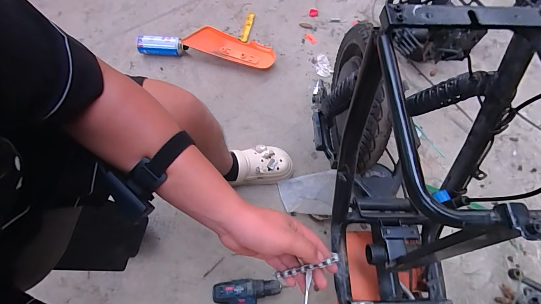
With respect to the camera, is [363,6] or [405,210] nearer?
[405,210]

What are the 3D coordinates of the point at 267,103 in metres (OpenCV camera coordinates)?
(-0.012, -0.173, 1.047)

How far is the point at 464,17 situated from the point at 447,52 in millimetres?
51

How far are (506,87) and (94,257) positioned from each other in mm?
873

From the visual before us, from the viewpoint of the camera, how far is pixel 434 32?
394 millimetres

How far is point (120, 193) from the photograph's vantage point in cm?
36.6

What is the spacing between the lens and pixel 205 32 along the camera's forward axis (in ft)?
3.591

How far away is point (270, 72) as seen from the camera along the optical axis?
110.4 cm

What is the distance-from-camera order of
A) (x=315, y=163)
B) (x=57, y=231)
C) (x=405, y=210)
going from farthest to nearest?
(x=315, y=163)
(x=405, y=210)
(x=57, y=231)

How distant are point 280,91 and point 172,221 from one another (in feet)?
1.913

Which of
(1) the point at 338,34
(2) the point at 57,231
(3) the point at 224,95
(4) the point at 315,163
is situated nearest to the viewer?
(2) the point at 57,231

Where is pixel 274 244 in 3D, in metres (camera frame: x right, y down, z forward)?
(0.004, 0.108, 0.342)

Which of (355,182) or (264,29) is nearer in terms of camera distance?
(355,182)

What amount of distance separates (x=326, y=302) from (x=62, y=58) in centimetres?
81.7

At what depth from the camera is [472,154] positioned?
510mm

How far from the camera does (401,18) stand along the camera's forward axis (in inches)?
14.14

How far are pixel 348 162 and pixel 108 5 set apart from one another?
125.1cm

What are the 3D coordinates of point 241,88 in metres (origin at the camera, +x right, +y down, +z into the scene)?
(-0.108, -0.236, 1.080)

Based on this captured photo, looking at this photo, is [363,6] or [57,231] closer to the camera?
[57,231]

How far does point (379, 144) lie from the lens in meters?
0.656

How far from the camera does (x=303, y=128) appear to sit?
1014 millimetres

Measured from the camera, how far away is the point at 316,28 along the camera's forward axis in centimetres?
119.6

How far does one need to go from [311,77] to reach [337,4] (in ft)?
1.292
